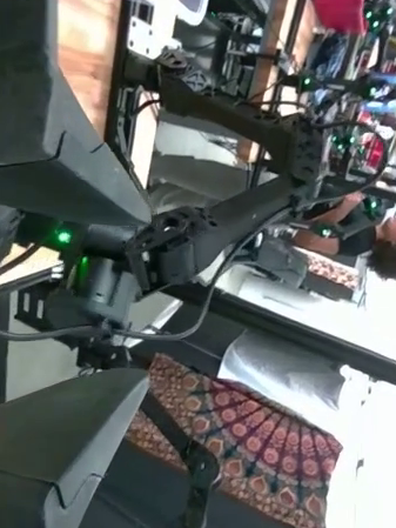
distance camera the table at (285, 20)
The depth at the table at (285, 20) is 151.3 centimeters.
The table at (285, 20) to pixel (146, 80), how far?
In the real scene, the table at (285, 20) and pixel (146, 80) are separated by 114.0 centimeters, point to point.
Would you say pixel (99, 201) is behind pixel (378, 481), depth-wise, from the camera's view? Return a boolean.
False
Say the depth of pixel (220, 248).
The z-distance from the camera to pixel (220, 248) is 44.2 centimeters.
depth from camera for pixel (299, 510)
Pixel (299, 510) has a depth from the camera of 223.6 centimeters.
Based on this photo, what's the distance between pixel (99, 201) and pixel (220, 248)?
Measured in 3D, the distance from pixel (99, 201) to pixel (220, 248) is 36.7 centimeters.
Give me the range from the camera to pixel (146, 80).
Seen from the camera, pixel (146, 80) lies at a depth of 68.0 centimeters.
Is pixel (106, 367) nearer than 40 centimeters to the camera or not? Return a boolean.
False
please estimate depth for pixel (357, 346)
In this image, the depth of pixel (357, 346) is roughly 63.7 centimeters.
